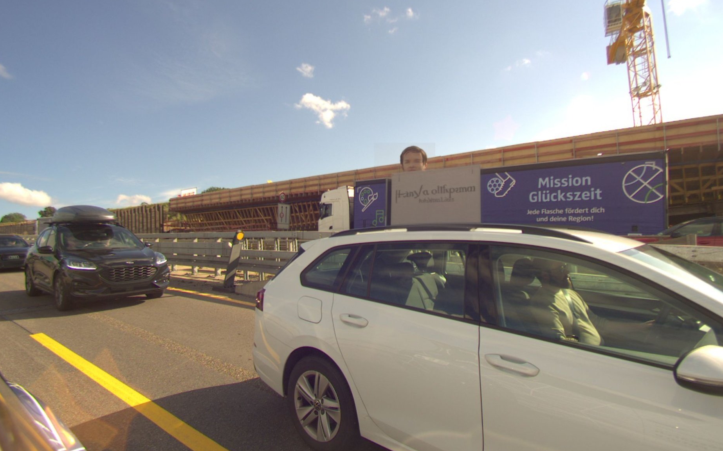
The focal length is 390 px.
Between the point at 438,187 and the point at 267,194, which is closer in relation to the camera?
the point at 438,187

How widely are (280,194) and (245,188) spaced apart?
787cm

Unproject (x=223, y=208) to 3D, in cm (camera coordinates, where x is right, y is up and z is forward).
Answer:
(-1450, 174, 4088)

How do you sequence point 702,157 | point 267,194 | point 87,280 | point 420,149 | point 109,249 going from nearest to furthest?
1. point 87,280
2. point 109,249
3. point 702,157
4. point 420,149
5. point 267,194

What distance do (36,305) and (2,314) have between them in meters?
0.95

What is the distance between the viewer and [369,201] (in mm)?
21141

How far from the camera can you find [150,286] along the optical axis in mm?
7791

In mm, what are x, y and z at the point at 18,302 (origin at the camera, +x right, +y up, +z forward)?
(-7361, -1600, 8287)

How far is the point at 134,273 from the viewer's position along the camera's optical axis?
7798 millimetres

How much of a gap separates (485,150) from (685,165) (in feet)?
35.4

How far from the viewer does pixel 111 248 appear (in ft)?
26.8

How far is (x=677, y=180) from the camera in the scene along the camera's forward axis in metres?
13.0

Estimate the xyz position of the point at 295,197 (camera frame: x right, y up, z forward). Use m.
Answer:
(-5.55, 2.33, 32.93)

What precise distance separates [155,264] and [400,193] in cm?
1356

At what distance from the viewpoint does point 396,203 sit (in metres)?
19.8

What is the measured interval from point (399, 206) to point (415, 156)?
7230 mm

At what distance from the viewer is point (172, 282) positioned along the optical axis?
1111 cm

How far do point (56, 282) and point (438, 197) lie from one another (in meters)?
14.7

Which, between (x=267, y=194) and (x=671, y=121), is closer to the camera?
(x=671, y=121)

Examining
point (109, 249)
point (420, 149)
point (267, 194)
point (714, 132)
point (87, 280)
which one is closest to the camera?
point (87, 280)

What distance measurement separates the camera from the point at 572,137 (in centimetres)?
2007

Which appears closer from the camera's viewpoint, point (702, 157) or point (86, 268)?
point (86, 268)

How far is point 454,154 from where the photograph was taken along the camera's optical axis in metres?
24.0
